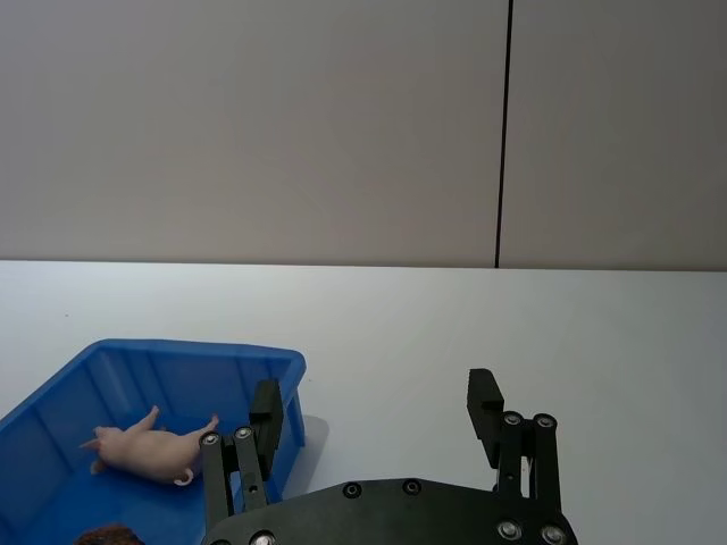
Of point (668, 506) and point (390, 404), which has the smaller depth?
point (668, 506)
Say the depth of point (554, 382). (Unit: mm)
370 mm
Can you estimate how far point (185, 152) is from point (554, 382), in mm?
493 mm
